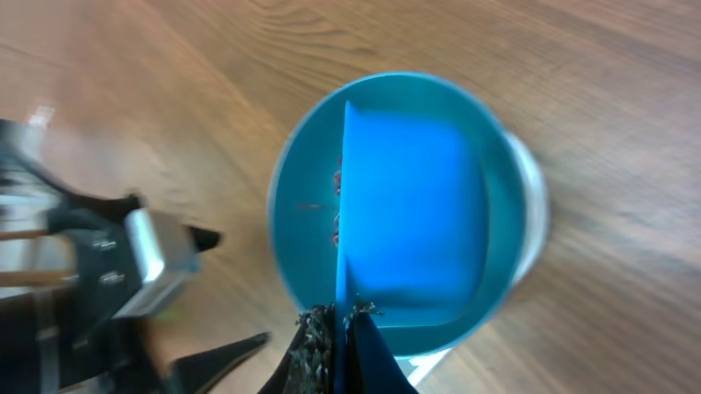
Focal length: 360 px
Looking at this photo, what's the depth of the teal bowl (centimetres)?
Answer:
27.4
